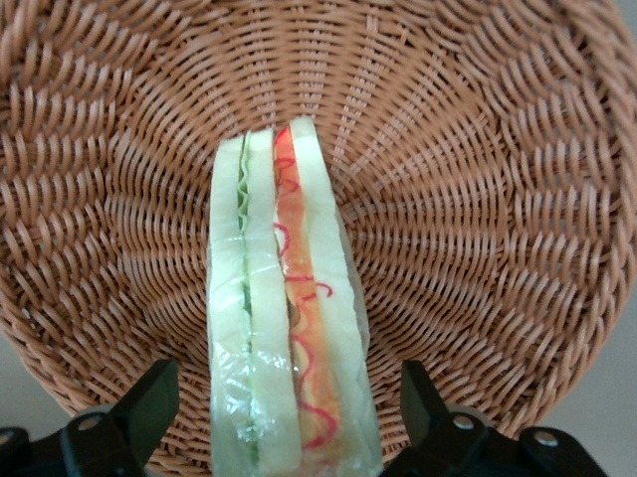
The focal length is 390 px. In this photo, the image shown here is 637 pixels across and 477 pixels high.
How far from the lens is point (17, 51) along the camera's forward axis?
0.484 feet

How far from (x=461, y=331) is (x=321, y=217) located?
12.6 centimetres

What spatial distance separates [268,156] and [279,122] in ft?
0.126

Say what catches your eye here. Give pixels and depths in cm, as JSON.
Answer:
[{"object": "sandwich", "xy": [289, 318], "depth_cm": 12.5}]

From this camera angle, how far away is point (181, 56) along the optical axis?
184 millimetres

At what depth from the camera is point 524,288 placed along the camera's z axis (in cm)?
19.8

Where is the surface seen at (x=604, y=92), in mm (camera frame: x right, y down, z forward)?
(110, -59, 149)

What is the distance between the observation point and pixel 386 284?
21.1 centimetres

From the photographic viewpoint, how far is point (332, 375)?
118 millimetres

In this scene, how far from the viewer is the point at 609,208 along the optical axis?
0.162m

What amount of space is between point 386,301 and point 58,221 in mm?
172

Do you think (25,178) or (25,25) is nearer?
(25,25)

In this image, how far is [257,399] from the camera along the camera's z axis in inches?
4.49

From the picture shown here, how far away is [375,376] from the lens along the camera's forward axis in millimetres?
228

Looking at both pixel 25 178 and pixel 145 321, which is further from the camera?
pixel 145 321

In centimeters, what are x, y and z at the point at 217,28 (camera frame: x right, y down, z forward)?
(-4.9, -10.3, 18.3)

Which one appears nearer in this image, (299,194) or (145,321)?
(299,194)

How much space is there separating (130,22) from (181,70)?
0.089 ft
